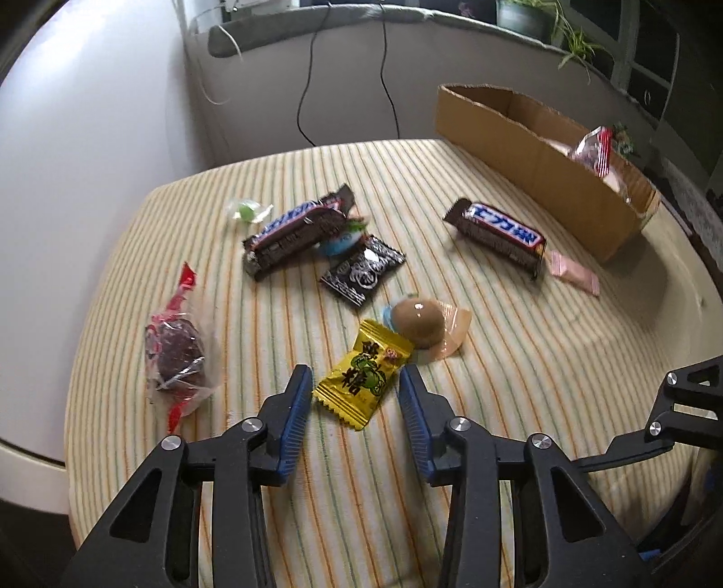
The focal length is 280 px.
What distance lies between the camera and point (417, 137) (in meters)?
0.55

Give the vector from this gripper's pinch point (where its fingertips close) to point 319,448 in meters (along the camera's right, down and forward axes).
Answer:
(-0.016, 0.029, -0.024)

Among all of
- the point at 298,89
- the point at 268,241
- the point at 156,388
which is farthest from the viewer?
the point at 298,89

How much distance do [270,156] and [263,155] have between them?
13.05 inches

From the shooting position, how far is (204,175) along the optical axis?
9.40 inches

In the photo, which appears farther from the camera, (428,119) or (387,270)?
(428,119)

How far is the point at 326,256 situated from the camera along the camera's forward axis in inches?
6.65

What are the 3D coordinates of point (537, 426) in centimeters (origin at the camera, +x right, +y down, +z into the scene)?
(8.9, 6.2, 10.5)

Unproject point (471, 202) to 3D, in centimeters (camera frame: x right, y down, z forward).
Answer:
(8.2, -7.0, 17.8)

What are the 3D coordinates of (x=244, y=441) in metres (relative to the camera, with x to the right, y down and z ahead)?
(-0.032, 0.041, 0.068)

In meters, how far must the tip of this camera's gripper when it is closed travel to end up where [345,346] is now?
0.01

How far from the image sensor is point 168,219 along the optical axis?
0.20 m

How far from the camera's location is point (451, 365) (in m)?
0.13

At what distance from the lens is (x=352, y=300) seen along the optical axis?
0.487 ft

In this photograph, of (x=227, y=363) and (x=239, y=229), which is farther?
(x=239, y=229)

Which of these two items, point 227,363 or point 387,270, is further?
point 387,270

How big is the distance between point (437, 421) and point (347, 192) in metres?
0.14

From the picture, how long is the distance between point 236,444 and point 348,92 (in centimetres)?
58.4

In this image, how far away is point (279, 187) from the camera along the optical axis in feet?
0.70

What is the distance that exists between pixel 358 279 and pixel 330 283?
0.050 ft

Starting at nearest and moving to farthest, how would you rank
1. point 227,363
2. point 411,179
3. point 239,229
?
point 227,363, point 239,229, point 411,179

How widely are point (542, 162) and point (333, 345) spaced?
22.3cm

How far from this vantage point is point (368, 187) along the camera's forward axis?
0.691ft

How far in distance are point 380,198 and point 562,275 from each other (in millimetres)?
148

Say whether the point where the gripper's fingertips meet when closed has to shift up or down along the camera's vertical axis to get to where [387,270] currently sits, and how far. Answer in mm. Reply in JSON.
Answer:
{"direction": "up", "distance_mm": 52}

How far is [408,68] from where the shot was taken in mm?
406

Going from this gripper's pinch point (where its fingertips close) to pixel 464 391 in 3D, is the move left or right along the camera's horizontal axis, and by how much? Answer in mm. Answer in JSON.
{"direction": "right", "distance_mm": 51}
